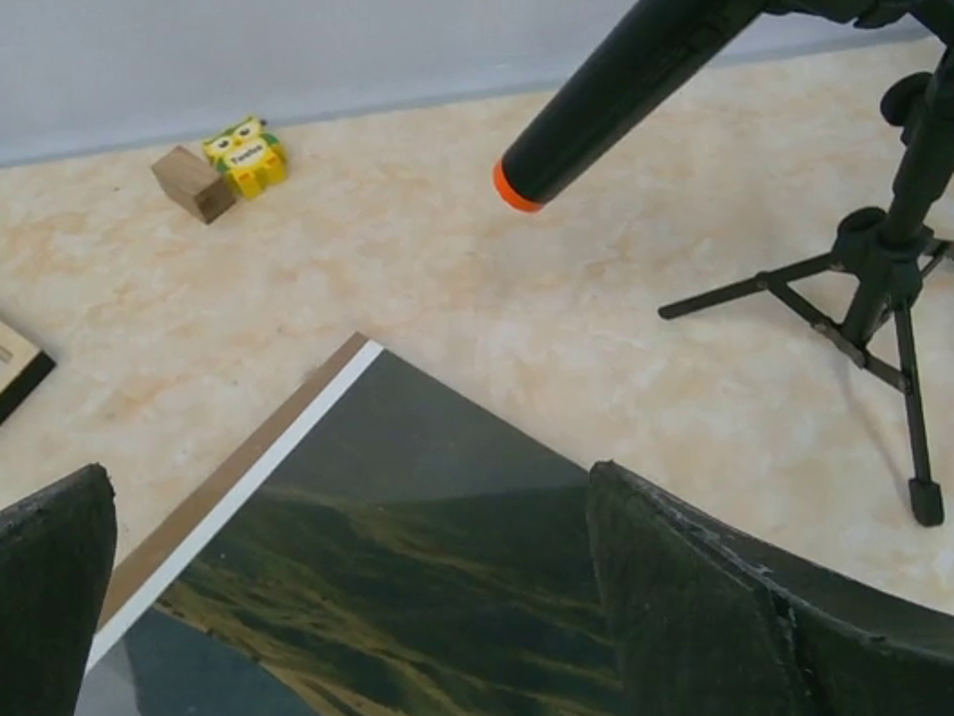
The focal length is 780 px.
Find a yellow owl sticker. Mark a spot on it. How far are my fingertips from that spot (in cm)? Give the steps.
Where the fingertips would meet: at (351, 481), depth ≈ 14.9 cm
Yellow owl sticker: at (246, 152), depth ≈ 58.9 cm
Forward = object depth - fingertip depth = 58.9 - 14.9 = 44.0 cm
Right of the fingertips ≈ -9.1 cm
Down from the fingertips ≈ -18.7 cm
Distance = √(forward² + right² + down²) = √(44.0² + (-9.1)² + (-18.7)²) = 48.7 cm
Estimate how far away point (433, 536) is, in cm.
41.2
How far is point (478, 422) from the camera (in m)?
0.444
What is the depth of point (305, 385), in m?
0.486
